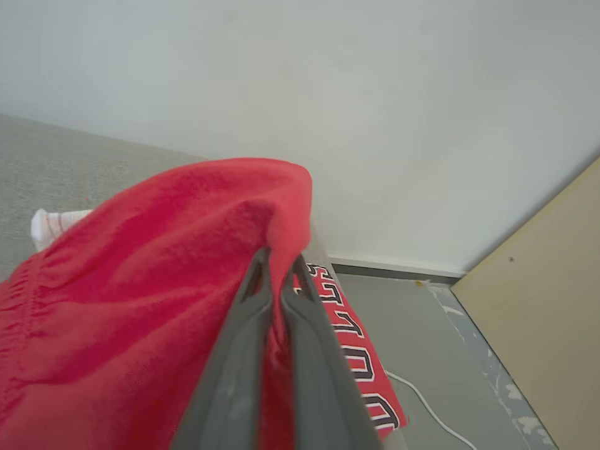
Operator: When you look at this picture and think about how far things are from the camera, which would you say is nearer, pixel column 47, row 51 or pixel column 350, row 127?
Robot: Pixel column 47, row 51
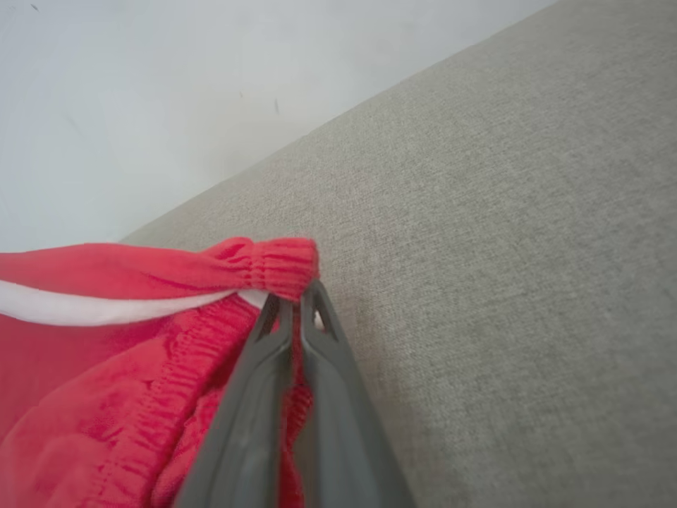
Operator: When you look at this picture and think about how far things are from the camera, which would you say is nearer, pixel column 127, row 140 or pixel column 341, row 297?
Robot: Pixel column 341, row 297
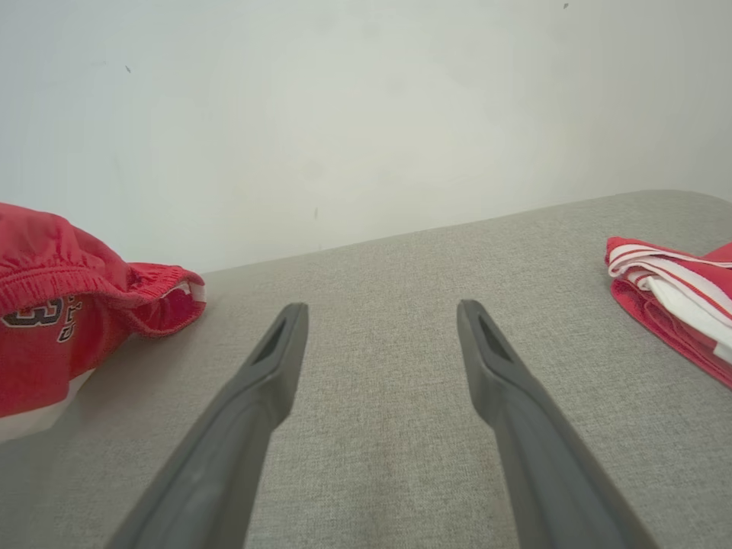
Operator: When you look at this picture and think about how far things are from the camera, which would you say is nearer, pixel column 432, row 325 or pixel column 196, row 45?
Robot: Pixel column 432, row 325
